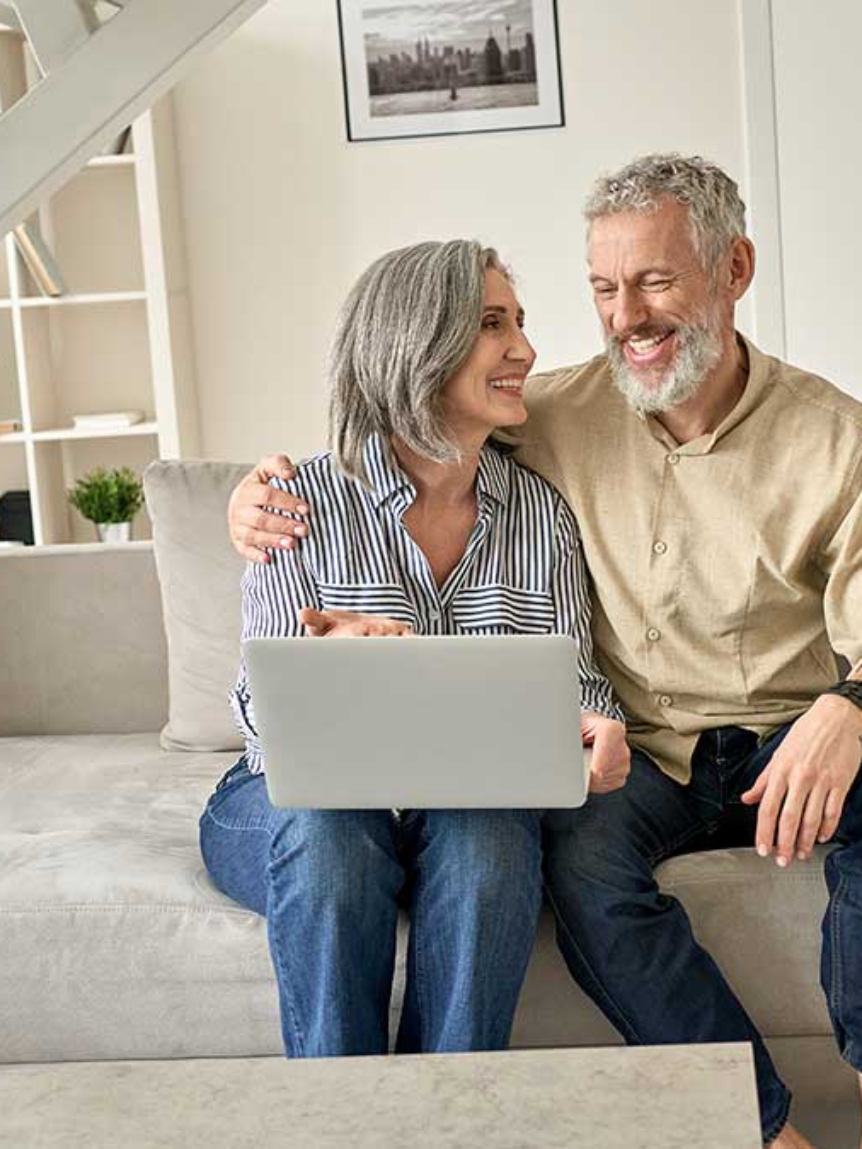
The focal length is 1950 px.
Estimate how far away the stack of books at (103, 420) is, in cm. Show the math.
Edges: (72, 423), (144, 419)
True size ≈ 19.1 cm
Size in the image = √((144 - 72)² + (423 - 419)²) = 72 px
Depth = focal length · true size / size in the image = 1950 · 19.1 / 72 = 517.3 cm
